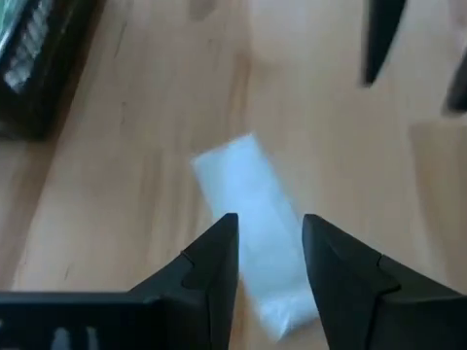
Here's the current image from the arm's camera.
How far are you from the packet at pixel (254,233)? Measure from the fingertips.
Around 2.3 centimetres to the packet at pixel (254,233).
